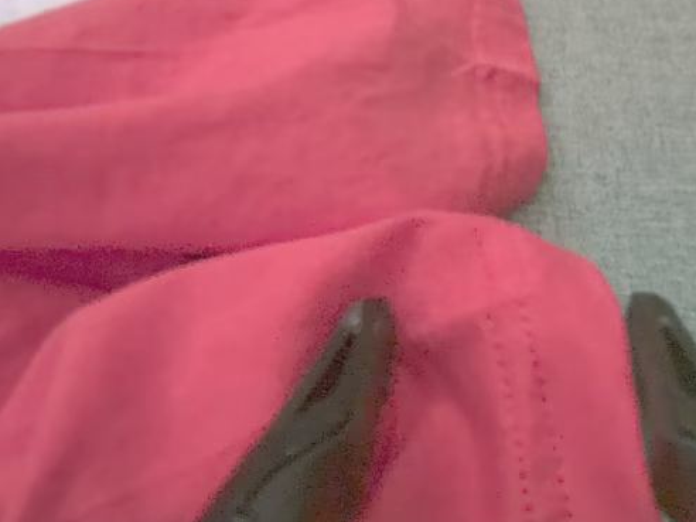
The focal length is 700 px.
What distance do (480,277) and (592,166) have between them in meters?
0.063

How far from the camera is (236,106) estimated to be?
0.123 meters

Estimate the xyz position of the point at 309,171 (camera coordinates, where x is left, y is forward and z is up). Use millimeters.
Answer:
(6, 121, 15)

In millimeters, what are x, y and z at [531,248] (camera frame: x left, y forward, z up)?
(-27, 102, 2)

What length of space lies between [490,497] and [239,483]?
33mm

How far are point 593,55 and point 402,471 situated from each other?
120 mm

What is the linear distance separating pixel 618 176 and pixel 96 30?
11.0 cm

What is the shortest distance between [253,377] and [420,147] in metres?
0.054

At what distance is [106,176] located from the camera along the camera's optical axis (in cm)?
12.0

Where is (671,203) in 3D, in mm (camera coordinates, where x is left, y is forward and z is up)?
(-69, 141, 13)

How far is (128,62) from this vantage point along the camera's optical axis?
5.66 inches

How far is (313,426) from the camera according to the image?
0.277 feet

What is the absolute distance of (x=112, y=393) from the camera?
9.4 cm

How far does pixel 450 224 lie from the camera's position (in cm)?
10.8

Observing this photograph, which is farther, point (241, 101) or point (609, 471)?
point (241, 101)

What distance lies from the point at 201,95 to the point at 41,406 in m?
0.056

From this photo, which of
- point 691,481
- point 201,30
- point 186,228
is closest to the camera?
point 691,481

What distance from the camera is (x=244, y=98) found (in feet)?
0.407

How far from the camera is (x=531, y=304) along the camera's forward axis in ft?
0.317

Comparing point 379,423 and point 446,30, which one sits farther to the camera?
point 446,30

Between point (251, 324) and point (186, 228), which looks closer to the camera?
point (251, 324)

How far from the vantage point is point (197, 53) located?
14.3 centimetres

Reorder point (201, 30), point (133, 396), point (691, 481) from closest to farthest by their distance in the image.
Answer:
point (691, 481) < point (133, 396) < point (201, 30)
